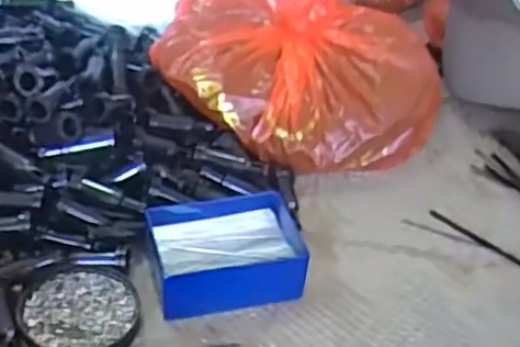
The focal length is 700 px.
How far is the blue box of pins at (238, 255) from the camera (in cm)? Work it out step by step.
Edge pixels: (154, 267), (305, 241)
Real span ~ 11.6 cm
Span in the image = sqrt((305 - 154)**2 + (267 - 241)**2) = 153 px
Depth = focal length * real span / span in the image = 700 * 11.6 / 153 = 53.1 cm
